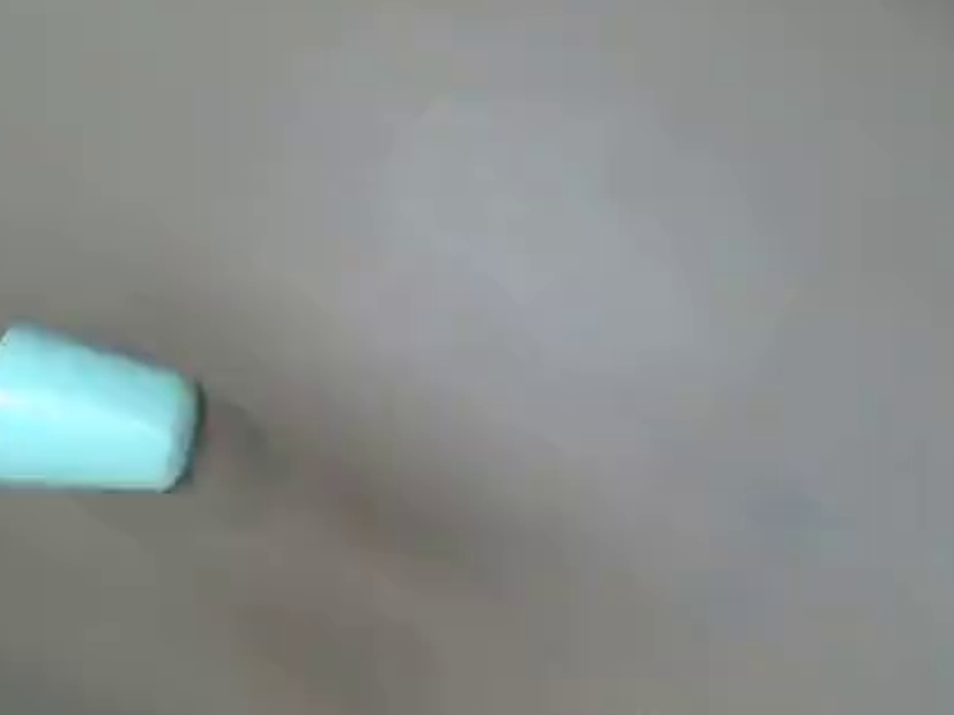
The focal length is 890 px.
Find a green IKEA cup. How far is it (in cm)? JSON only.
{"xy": [88, 416], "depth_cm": 40.7}
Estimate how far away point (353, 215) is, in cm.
44.3
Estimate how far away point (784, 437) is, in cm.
45.5
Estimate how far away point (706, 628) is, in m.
0.47
